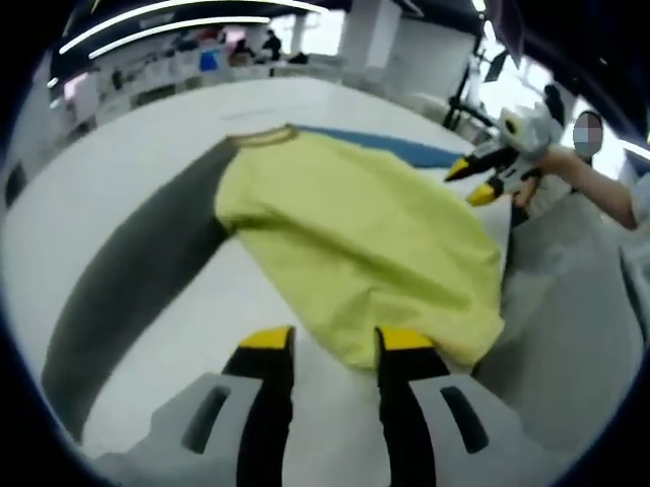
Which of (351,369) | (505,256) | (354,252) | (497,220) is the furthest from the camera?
(497,220)

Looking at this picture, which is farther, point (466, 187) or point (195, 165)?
point (466, 187)

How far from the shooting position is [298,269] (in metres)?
0.170

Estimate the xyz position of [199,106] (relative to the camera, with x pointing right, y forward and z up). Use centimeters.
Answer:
(-39.1, 45.6, 38.8)

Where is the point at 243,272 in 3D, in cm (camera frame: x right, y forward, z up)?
(-7.1, 16.0, -2.7)

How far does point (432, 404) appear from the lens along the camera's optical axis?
4.7 cm

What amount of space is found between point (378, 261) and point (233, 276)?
0.119m

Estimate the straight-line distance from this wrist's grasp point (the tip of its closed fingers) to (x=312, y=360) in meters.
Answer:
0.032

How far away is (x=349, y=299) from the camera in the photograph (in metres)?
0.160

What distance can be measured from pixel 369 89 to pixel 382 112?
10.030 ft

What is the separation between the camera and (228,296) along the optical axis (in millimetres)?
143

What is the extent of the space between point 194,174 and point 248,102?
398 millimetres

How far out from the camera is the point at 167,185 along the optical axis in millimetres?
208

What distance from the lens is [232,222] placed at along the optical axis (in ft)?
0.593

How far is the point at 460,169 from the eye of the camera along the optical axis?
0.270 m

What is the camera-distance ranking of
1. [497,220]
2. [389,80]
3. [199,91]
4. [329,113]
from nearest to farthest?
[497,220], [329,113], [199,91], [389,80]

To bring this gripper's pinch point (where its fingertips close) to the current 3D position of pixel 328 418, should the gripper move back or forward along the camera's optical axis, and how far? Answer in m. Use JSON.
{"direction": "back", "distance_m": 0.026}

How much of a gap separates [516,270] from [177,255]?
40.5 centimetres

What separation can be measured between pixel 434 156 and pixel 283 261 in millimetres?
405

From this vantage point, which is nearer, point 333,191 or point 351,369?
point 351,369

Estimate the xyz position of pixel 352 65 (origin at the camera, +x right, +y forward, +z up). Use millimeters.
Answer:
(401, 3273, 3437)

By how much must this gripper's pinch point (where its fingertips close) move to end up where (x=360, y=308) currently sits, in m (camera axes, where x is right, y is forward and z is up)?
(0.023, 0.031, -0.003)

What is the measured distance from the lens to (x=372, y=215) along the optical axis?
231mm

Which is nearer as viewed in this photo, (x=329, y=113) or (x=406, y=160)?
(x=406, y=160)

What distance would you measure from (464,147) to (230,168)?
684 millimetres

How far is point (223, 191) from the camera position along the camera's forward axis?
0.215 m

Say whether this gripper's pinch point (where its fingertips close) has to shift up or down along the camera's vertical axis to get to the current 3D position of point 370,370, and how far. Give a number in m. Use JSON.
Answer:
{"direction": "down", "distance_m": 0.039}
